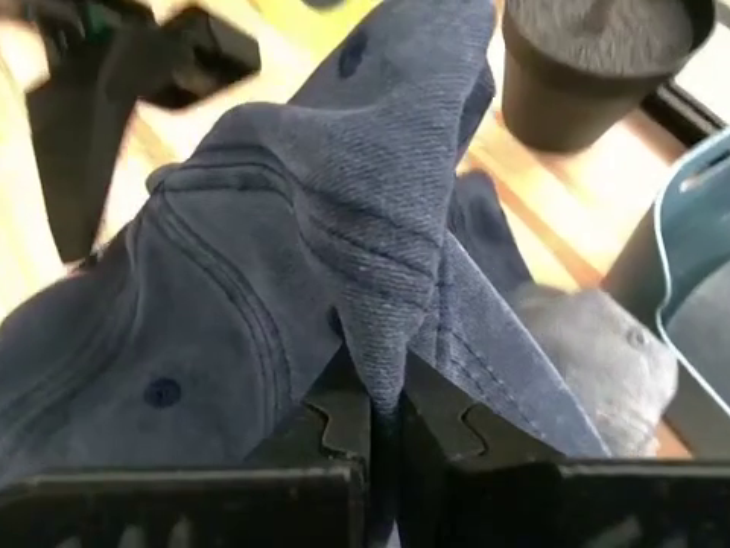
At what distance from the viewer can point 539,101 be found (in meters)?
0.330

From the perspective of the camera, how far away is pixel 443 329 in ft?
0.365

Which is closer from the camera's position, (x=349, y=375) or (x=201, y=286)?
(x=349, y=375)

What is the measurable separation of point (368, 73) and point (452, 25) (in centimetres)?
2.0

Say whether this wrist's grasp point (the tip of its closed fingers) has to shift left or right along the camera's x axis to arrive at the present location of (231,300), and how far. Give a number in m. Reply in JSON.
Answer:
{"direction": "left", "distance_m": 0.036}

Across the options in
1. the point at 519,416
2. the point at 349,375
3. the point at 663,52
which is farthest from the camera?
the point at 663,52

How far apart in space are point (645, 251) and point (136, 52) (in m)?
0.225

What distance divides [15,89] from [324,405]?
50.0 centimetres

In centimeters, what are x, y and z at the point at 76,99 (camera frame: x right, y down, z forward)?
(-8.7, -5.2, 14.2)

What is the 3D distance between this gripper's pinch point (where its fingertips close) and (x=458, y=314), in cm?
2.1

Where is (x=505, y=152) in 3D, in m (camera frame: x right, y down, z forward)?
(0.105, -0.091, 0.382)

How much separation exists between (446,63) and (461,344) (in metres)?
0.060

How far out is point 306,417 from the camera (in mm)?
69

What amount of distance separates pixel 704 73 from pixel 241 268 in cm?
42.9

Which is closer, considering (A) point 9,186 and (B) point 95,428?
(B) point 95,428

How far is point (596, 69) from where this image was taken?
304 mm

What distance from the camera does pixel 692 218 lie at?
32.8cm

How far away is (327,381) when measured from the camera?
0.083 metres

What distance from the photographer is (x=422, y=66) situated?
0.328 feet

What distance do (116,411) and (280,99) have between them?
0.335m

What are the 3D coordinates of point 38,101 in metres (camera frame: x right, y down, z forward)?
(-0.106, -0.056, 0.153)

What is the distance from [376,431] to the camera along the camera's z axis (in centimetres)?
8.0

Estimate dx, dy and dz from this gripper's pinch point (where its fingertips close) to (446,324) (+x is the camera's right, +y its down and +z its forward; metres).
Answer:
(0.015, -0.008, 0.002)

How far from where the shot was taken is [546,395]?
0.392ft

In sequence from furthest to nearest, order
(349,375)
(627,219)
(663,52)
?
(627,219) > (663,52) > (349,375)

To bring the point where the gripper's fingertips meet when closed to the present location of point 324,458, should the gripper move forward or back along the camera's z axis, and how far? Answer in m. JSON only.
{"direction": "back", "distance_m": 0.051}

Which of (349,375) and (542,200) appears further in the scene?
(542,200)
